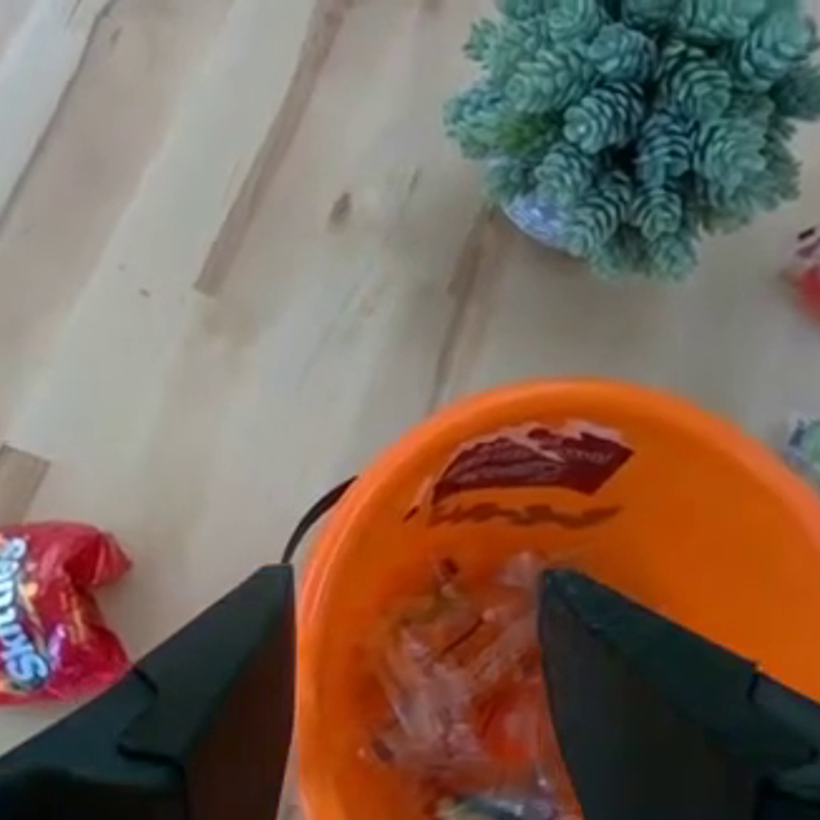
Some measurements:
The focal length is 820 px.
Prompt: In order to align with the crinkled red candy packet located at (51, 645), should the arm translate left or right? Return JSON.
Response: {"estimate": "left"}

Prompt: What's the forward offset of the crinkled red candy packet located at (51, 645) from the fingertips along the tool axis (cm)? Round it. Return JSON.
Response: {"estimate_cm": 16}

